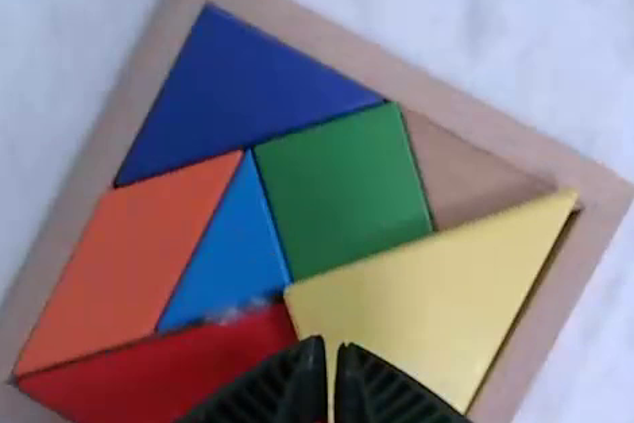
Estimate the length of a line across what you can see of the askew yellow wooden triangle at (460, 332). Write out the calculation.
Actual size ≈ 3.7 cm
Opposite edges: (426, 237), (479, 385)
Apparent size = √((479 - 426)² + (385 - 237)²) = 157 px
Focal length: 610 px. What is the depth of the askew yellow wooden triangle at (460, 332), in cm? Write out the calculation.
Depth = focal length · actual size / apparent size = 610 · 3.7 / 157 = 14.4 cm
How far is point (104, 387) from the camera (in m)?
0.15
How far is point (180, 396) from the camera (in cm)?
14.5
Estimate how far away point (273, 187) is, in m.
0.14
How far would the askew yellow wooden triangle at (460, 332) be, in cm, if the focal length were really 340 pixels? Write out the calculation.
Depth = focal length · actual size / apparent size = 340 · 3.7 / 157 = 8.0 cm
